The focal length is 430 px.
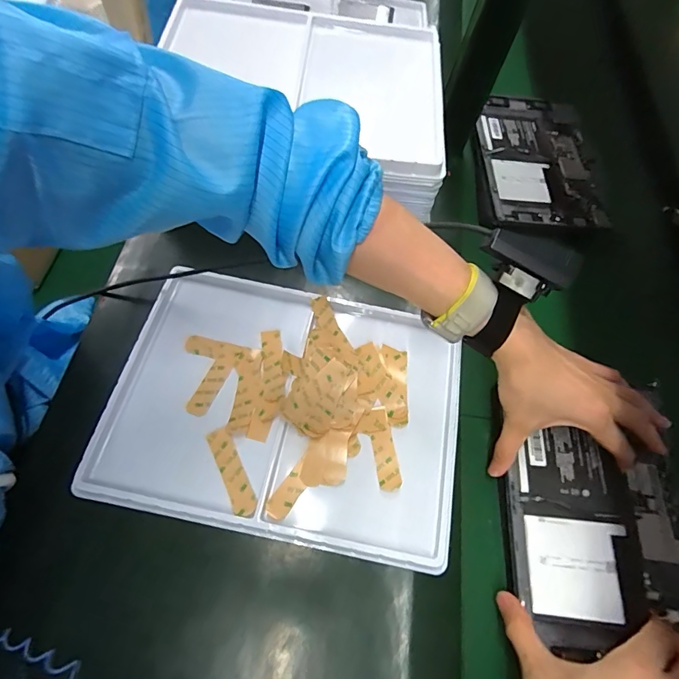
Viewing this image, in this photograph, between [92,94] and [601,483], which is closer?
[92,94]

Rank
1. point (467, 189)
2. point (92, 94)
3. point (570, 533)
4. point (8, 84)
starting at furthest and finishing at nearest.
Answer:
point (467, 189) > point (570, 533) > point (92, 94) > point (8, 84)

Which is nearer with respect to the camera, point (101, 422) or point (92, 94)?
point (92, 94)

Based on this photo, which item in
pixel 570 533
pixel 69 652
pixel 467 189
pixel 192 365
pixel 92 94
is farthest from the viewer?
pixel 467 189

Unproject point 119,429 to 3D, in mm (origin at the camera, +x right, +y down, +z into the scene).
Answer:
(-202, 82, 392)

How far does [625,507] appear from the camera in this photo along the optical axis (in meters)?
0.380

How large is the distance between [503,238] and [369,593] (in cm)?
30.2

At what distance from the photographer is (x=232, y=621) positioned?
33.8cm

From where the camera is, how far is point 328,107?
28.5 cm

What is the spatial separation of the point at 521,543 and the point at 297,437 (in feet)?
0.706

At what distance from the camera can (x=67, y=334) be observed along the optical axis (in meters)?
0.565

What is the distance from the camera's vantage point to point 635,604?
1.114ft

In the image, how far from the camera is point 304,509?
1.220ft

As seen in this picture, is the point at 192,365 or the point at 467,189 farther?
the point at 467,189

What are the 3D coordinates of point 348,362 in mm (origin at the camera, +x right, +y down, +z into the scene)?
(9, 23, 428)

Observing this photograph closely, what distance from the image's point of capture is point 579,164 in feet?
1.961

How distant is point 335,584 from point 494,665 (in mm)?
137

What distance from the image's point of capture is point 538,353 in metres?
0.346

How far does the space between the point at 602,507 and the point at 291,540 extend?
0.901 feet

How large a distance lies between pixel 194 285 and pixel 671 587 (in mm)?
524

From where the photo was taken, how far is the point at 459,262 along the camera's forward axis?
329mm

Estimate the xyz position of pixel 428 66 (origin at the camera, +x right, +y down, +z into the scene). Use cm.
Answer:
(11.3, -34.9, 54.7)

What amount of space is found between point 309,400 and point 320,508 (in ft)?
0.314
